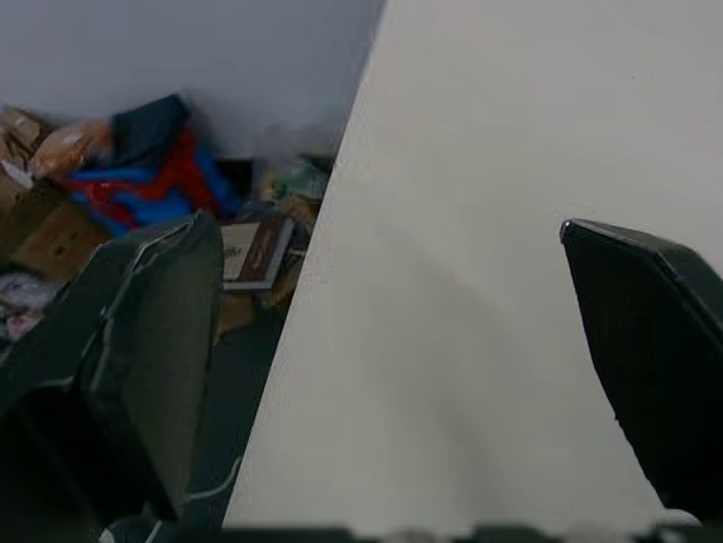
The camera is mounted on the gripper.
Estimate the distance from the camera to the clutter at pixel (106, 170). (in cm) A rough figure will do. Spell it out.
Ninety-four centimetres
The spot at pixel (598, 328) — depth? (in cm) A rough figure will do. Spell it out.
Eight centimetres
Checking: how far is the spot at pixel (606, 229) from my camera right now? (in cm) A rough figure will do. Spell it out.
Nine centimetres
